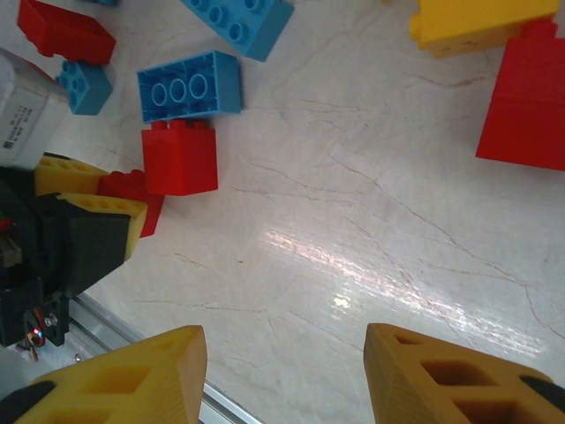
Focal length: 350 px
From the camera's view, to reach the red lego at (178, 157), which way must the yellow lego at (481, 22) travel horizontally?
left

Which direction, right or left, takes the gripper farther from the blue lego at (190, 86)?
right

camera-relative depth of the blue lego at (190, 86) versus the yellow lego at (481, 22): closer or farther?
farther

